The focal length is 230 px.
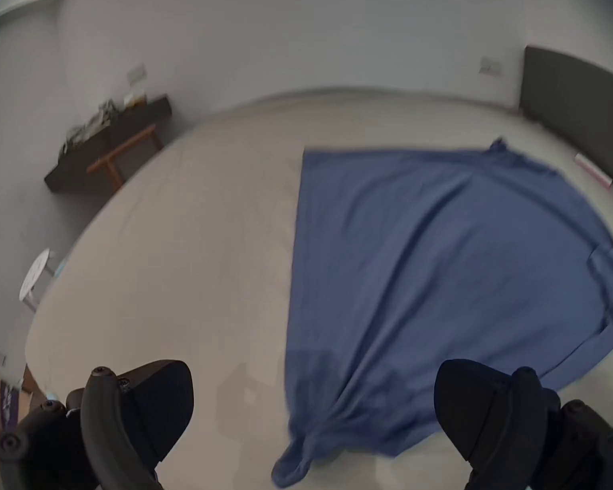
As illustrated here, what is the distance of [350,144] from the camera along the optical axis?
0.500 m

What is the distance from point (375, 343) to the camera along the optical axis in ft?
0.615

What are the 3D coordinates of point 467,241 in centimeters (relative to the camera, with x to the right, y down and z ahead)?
(21.4, -0.6, 25.2)

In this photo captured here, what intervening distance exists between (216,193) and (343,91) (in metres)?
1.013

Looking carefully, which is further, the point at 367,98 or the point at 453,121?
the point at 367,98

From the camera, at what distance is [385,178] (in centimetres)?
37.7

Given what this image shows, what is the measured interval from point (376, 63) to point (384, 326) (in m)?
1.342

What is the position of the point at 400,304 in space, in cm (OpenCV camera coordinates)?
(9.4, 5.9, 21.1)

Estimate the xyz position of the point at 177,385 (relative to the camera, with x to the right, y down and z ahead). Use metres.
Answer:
(-0.051, 0.054, 0.067)

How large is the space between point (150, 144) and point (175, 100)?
14.79 inches

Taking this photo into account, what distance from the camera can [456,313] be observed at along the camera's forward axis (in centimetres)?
19.1

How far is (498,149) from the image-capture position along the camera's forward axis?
1.284 feet

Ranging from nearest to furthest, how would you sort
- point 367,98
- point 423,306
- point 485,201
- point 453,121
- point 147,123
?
point 423,306 < point 485,201 < point 453,121 < point 367,98 < point 147,123

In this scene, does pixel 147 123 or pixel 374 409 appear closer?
pixel 374 409

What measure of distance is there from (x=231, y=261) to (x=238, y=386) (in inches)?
6.28

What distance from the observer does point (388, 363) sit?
0.565 feet

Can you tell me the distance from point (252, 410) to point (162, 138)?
1.786 meters

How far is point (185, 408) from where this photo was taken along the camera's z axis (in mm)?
67

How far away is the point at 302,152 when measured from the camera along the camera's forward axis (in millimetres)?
502

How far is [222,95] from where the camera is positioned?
1.129 meters

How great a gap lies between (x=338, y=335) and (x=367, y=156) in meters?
0.385

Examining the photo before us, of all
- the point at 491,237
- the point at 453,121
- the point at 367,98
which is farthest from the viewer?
the point at 367,98
